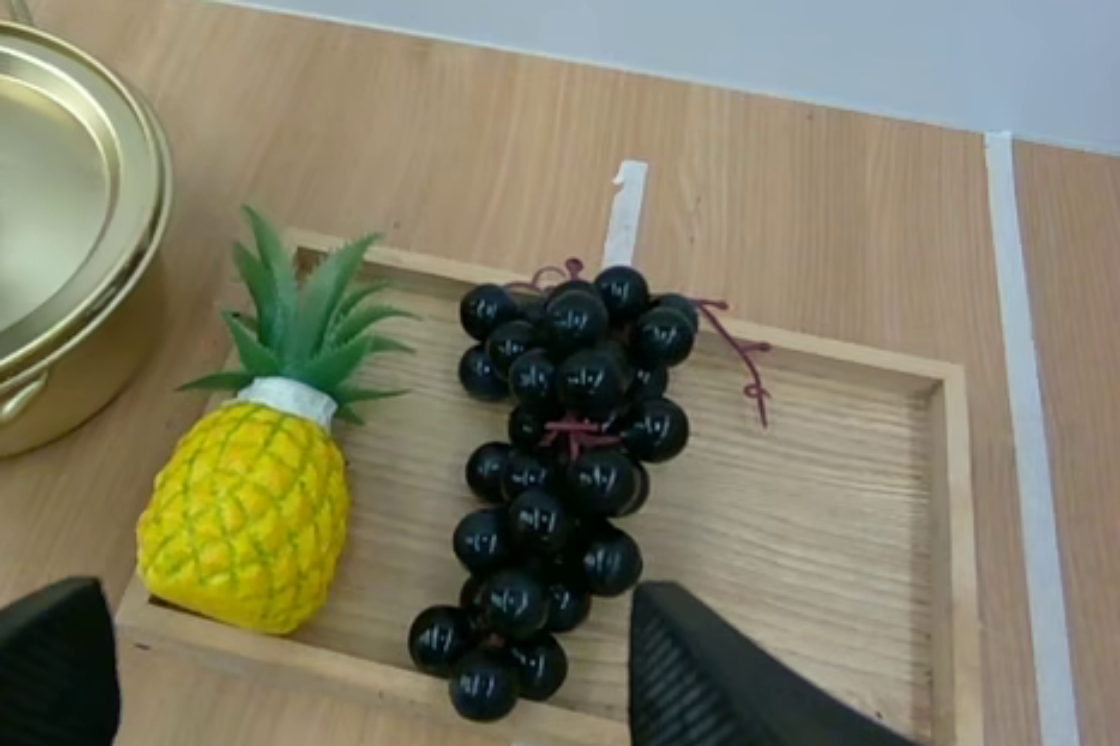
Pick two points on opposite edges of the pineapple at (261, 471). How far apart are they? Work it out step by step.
True size ≈ 12.2 cm
Edges: (214, 615), (334, 253)
Size in the image = √((334 − 214)² + (615 − 253)²) = 381 px
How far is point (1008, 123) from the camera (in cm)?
42.5
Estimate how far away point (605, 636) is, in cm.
30.1
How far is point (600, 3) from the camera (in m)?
0.421
